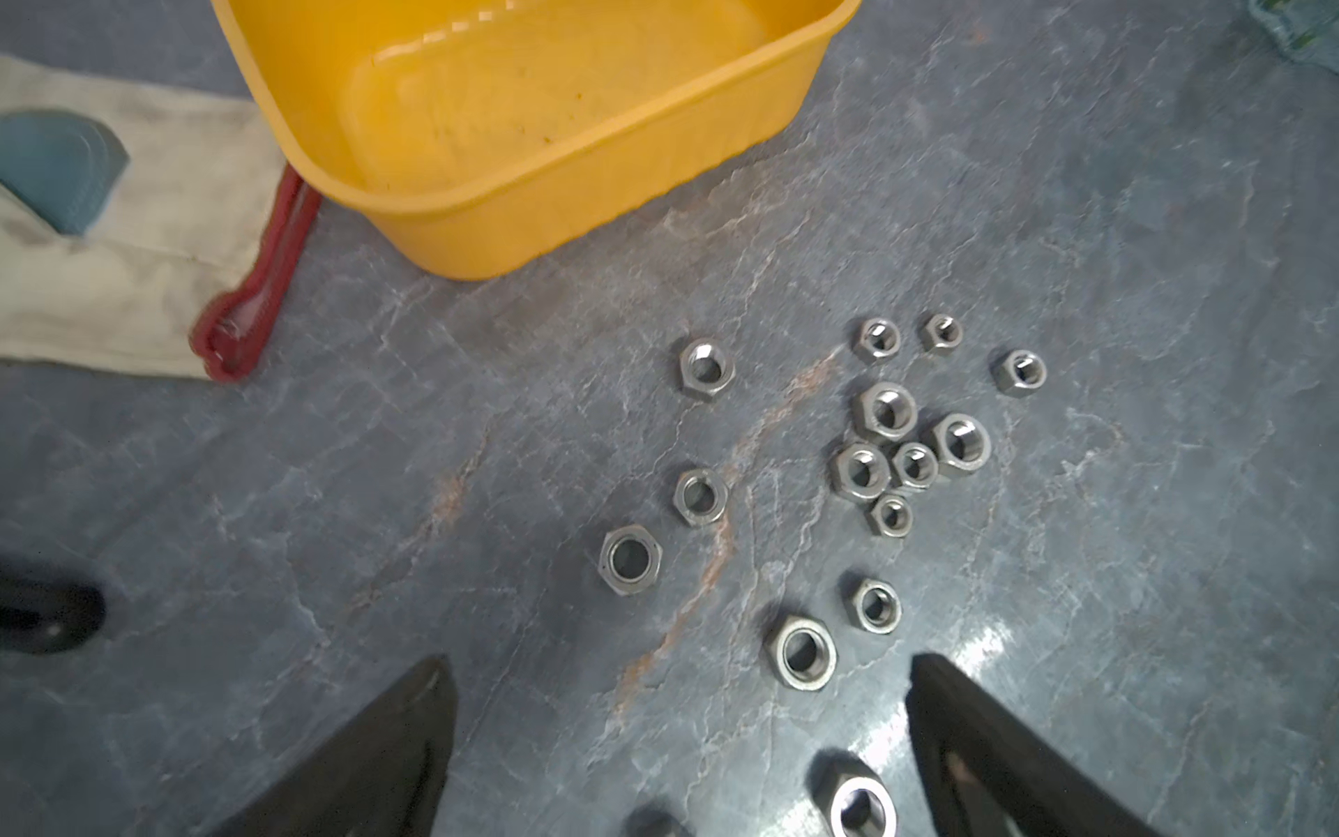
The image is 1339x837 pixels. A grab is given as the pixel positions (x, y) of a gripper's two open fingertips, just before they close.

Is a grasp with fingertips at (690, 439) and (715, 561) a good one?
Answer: Yes

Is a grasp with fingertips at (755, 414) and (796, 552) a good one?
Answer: No

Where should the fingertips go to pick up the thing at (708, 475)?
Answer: [[660, 458], [736, 538]]

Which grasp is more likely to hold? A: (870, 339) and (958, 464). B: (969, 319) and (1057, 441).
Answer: B

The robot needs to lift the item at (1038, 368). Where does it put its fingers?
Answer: [[990, 338], [1040, 417]]

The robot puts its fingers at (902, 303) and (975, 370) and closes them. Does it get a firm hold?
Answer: Yes

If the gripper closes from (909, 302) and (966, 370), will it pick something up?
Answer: Yes

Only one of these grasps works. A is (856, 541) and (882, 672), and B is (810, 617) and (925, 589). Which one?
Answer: A

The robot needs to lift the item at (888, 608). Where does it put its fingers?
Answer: [[865, 663], [871, 550]]

